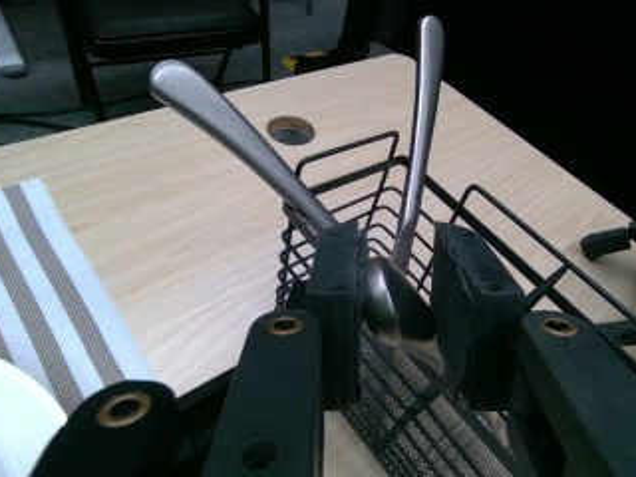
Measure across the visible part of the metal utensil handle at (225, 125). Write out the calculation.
True size ≈ 9.0 cm
Endpoints: (155, 67), (329, 211)
Apparent size = √((329 − 155)² + (211 − 67)²) = 226 px
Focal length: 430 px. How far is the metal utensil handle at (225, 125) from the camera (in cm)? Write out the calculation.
Distance = focal length × true size / apparent size = 430 × 9.0 / 226 = 17.1 cm
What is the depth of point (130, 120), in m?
0.406
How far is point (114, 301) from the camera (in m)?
0.288
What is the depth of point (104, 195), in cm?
34.2
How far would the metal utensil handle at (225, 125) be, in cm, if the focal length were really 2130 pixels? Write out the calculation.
Distance = focal length × true size / apparent size = 2130 × 9.0 / 226 = 84.8 cm
